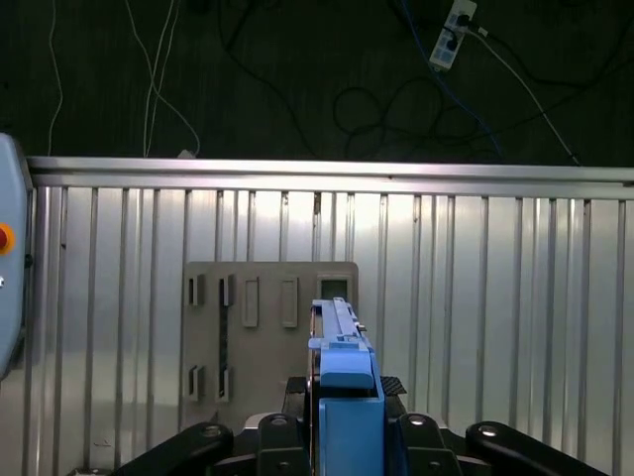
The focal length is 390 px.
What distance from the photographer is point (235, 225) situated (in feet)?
1.588

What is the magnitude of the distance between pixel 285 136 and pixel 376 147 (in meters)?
0.310

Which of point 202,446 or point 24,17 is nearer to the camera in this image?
point 202,446

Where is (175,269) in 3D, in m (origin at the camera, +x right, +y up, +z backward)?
(-0.171, -0.033, -0.484)

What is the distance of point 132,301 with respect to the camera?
485 millimetres

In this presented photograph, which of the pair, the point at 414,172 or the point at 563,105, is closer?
the point at 414,172

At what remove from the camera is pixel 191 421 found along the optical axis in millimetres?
469

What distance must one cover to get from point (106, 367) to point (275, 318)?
22.5cm

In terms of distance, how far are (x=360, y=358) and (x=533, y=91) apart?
144.9cm

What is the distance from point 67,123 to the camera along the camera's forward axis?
1.388 meters

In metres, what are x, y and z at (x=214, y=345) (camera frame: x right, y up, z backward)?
(-0.120, -0.124, -0.471)

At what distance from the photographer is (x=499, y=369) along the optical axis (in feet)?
1.521

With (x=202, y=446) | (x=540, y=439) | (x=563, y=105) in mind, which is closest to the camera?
(x=202, y=446)

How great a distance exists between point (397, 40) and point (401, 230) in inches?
42.50

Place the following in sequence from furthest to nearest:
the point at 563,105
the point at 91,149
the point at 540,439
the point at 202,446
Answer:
the point at 91,149, the point at 563,105, the point at 540,439, the point at 202,446

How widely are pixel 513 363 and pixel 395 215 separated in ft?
0.735

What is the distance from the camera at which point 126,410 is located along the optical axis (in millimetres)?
485

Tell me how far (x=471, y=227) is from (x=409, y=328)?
141 mm

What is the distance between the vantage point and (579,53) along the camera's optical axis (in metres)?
1.280

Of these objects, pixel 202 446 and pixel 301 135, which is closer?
pixel 202 446

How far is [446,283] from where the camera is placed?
47.0cm

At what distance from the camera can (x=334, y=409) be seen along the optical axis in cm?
12.7

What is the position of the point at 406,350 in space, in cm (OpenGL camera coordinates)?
(11.0, -12.9, -47.0)
